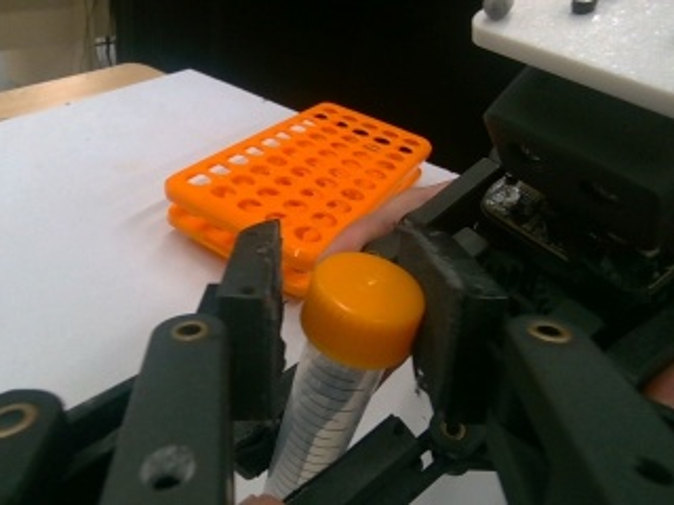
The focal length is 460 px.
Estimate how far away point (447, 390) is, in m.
0.081
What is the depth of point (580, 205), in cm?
9.9
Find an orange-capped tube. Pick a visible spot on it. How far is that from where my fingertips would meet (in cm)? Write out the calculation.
Where the fingertips would meet: pixel (333, 260), depth: about 11.2 cm
Orange-capped tube: pixel (363, 306), depth: about 7.6 cm
Forward = object depth - fingertip depth = 7.6 - 11.2 = -3.6 cm
Right of the fingertips: about 0.2 cm
Down from the fingertips: about 0.7 cm
Total distance = sqrt(forward^2 + right^2 + down^2) = sqrt((-3.6)^2 + 0.2^2 + 0.7^2) = 3.7 cm
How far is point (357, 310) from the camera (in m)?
0.076
